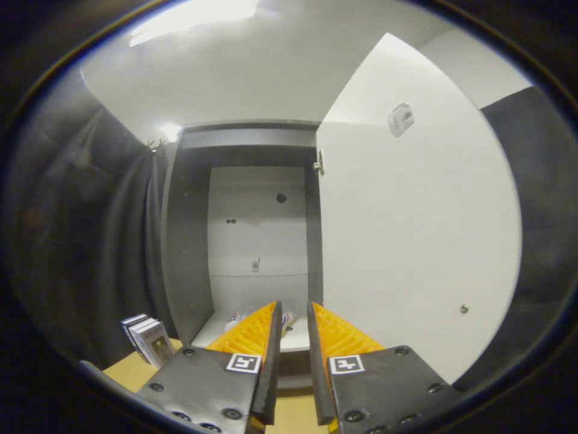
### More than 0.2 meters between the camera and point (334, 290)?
yep

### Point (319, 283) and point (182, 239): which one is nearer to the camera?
Point (182, 239) is in front.

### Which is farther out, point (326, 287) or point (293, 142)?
point (293, 142)

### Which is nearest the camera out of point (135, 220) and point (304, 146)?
Point (304, 146) is nearer the lens.

